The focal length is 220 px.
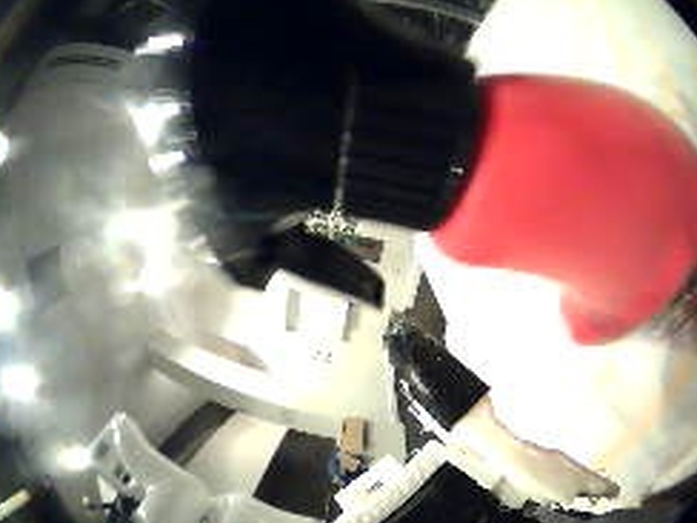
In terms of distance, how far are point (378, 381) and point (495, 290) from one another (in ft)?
10.790

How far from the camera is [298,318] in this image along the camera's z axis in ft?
12.330

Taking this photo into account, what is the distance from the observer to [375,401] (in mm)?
2662

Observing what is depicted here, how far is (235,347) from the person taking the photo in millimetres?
3917

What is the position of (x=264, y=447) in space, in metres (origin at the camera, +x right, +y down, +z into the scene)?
(-1.629, 3.334, 3.024)

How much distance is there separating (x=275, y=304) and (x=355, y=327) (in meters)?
1.470

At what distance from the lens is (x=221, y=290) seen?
146.13 inches

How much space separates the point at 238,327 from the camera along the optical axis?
12.639 ft

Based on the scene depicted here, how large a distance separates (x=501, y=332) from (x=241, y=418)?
17.160 feet

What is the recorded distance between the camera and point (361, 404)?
2.641 metres

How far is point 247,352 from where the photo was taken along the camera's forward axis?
12.862ft

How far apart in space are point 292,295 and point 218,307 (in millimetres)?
1556

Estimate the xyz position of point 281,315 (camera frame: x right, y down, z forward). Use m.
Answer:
(-1.209, 0.961, 3.763)

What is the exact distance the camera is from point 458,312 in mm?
435

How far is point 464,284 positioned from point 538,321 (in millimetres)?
239

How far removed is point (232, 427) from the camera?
337.2 cm

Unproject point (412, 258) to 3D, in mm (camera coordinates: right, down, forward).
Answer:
(951, -43, 3128)

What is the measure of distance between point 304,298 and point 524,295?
3589mm
